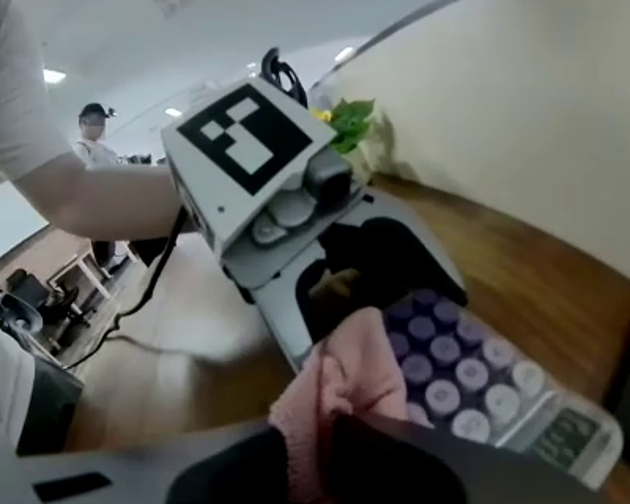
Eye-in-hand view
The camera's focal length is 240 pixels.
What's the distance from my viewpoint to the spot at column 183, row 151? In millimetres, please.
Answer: 101 mm
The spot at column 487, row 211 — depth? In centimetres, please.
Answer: 26.3 cm
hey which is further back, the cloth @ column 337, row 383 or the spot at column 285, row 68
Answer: The spot at column 285, row 68
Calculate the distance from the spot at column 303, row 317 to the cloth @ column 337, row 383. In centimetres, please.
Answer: 4.2 cm
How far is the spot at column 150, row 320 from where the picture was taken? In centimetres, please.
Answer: 32.0 cm
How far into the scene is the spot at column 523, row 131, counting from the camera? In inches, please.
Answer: 7.3 in
